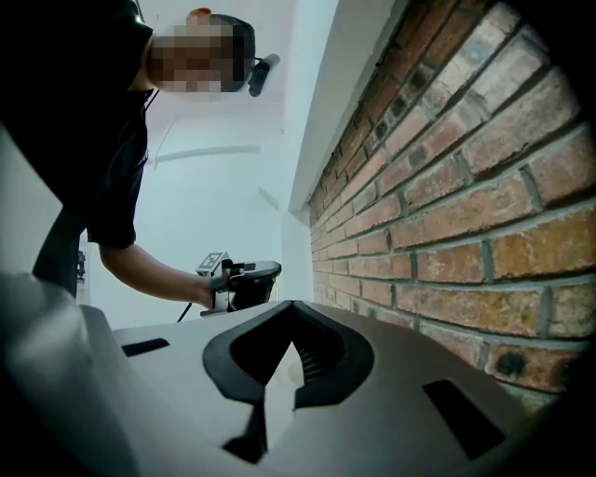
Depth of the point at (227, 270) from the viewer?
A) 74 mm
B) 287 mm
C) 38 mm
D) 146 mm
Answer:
B
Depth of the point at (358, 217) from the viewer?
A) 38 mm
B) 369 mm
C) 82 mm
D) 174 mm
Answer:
B
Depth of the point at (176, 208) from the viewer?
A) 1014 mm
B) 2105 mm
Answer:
A
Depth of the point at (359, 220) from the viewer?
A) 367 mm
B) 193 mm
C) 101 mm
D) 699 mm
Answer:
A
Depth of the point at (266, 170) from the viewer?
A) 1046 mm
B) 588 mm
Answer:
A
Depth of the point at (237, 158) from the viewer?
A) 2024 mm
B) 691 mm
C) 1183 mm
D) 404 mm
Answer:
C
